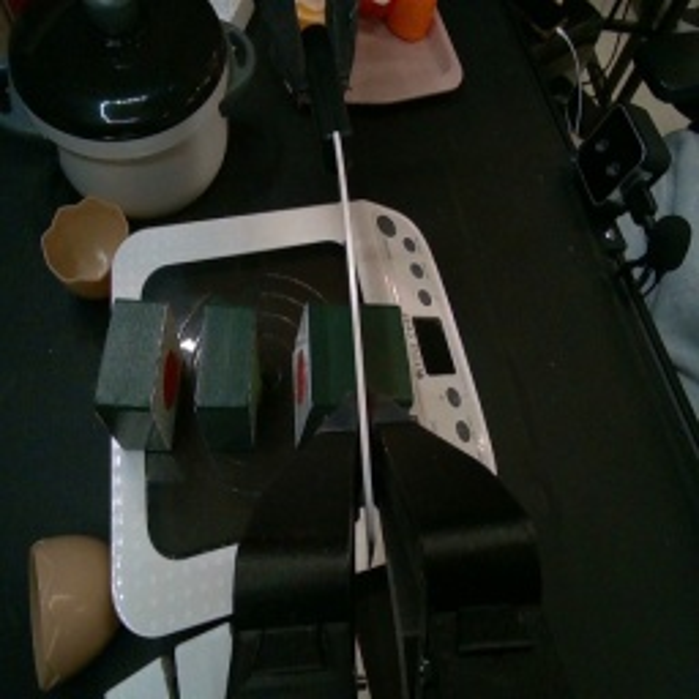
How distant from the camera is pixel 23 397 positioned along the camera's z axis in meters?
0.218

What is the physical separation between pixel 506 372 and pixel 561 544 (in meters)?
0.077

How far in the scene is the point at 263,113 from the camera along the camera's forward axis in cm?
30.2

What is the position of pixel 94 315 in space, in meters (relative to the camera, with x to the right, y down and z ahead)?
(-0.144, -0.016, 0.237)

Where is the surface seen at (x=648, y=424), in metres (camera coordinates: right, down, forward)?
(0.181, 0.033, 0.258)

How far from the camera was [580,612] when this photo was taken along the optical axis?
217 mm

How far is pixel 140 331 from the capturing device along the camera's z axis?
0.544 ft

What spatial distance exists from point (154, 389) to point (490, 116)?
11.48 inches

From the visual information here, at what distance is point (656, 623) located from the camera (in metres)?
0.220

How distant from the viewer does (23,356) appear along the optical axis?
22.5 centimetres

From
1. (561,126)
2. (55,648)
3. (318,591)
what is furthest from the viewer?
(561,126)

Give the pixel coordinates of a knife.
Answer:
(350, 252)

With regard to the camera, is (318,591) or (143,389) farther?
(143,389)

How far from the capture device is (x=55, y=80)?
216mm

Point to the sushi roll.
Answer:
(236, 369)

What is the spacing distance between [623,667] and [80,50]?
0.362m

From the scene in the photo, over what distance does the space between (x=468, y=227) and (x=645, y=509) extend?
6.51 inches

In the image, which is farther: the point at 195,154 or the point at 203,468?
the point at 195,154

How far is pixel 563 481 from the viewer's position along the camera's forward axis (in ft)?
0.784
